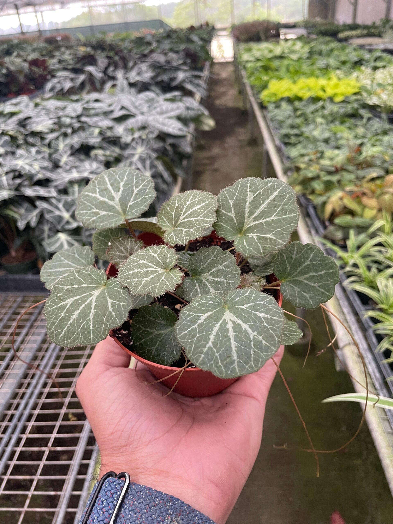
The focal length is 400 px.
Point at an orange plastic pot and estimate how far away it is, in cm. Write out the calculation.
Position in the image: (188, 375)
Edges: (111, 333), (219, 391)
Apparent span = sqrt((219 - 111)**2 + (391 - 333)**2) = 123 px
Physical span ~ 8.2 cm
Distance = focal length * physical span / apparent span = 400 * 8.2 / 123 = 26.7 cm
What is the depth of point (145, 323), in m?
0.23
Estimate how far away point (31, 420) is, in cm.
36.3
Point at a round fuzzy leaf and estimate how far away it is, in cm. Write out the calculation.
Position in the image: (230, 331)
Edges: (179, 339), (282, 324)
Apparent span = sqrt((282 - 179)**2 + (339 - 324)**2) = 104 px
Physical span ~ 5.0 cm
Distance = focal length * physical span / apparent span = 400 * 5.0 / 104 = 19.2 cm
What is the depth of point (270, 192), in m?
0.22
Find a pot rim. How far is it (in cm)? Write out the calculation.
Position in the image: (170, 368)
Edges: (124, 350), (280, 308)
Apparent span = sqrt((280 - 124)**2 + (350 - 308)**2) = 162 px
Physical span ~ 9.4 cm
Distance = focal length * physical span / apparent span = 400 * 9.4 / 162 = 23.2 cm
